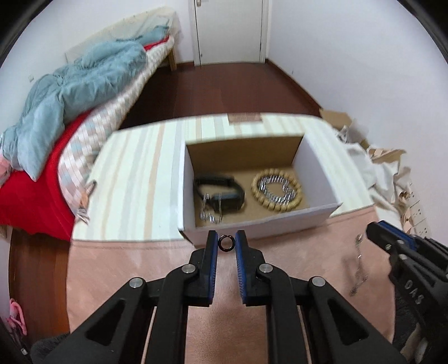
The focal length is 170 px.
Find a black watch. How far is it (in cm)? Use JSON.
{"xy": [232, 201], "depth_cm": 22.0}
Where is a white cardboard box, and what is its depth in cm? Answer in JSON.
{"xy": [322, 201], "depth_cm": 20.3}
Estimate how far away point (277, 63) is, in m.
1.57
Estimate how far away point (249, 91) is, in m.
1.32
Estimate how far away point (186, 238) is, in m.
0.18
